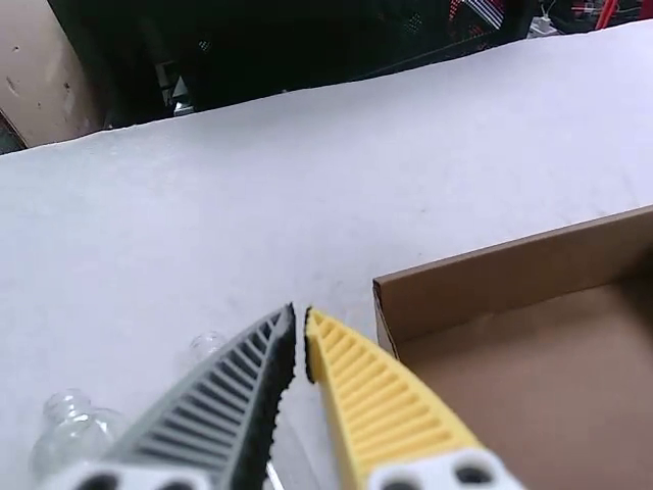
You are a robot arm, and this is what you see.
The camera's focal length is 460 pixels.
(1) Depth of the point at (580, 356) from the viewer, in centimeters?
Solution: 22cm
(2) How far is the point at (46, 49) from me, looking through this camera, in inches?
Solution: 26in
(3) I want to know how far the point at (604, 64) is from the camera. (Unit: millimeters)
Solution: 420mm
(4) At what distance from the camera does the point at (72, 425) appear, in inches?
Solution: 9in
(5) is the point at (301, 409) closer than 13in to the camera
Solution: yes
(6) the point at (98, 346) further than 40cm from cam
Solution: no
